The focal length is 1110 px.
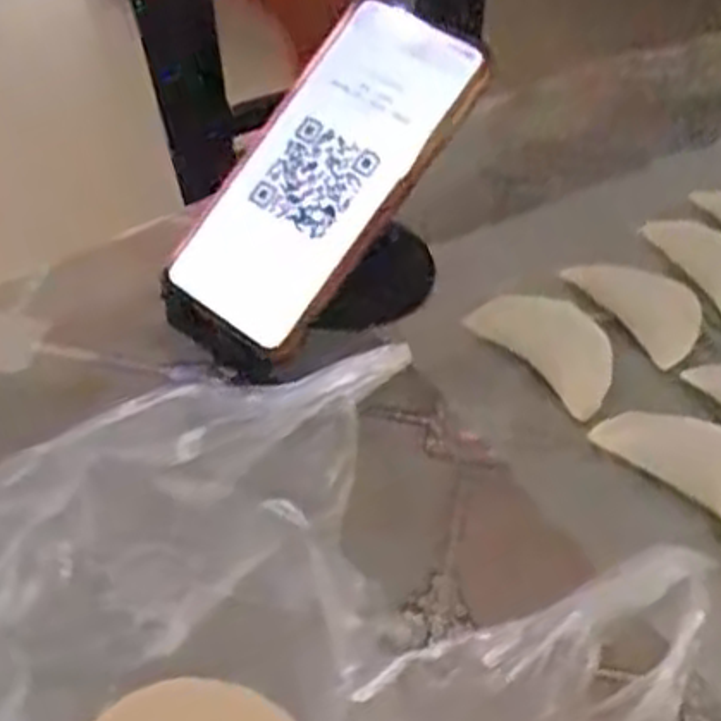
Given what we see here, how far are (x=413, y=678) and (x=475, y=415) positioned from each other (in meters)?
0.167

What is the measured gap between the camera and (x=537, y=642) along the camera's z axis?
0.310 meters

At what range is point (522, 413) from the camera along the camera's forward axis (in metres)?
0.477

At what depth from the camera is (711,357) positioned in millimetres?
502

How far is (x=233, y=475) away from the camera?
41.1cm

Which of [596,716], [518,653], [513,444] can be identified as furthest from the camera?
[513,444]

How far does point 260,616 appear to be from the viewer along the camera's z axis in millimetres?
379

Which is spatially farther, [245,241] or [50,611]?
[245,241]

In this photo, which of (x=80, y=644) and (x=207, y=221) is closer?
(x=80, y=644)

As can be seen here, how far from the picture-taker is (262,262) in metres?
0.493

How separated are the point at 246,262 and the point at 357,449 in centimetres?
10.6

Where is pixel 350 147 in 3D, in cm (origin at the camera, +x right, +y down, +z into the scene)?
(-0.4, -9.3, 49.3)

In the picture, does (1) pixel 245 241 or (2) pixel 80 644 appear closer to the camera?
(2) pixel 80 644

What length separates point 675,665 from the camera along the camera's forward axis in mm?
346

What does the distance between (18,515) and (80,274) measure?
15.1 centimetres

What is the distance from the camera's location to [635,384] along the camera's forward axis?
0.490m

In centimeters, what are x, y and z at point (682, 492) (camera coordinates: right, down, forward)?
(12.9, 5.3, 44.5)

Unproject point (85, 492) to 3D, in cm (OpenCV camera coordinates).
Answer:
(-10.2, 4.9, 41.1)

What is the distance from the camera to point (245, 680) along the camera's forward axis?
365 millimetres

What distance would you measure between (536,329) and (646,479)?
90 millimetres

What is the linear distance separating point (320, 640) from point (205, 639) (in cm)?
4.1

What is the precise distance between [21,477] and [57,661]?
0.236 feet

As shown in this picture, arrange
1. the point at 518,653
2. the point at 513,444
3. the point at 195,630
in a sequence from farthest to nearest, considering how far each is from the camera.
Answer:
the point at 513,444 > the point at 195,630 > the point at 518,653
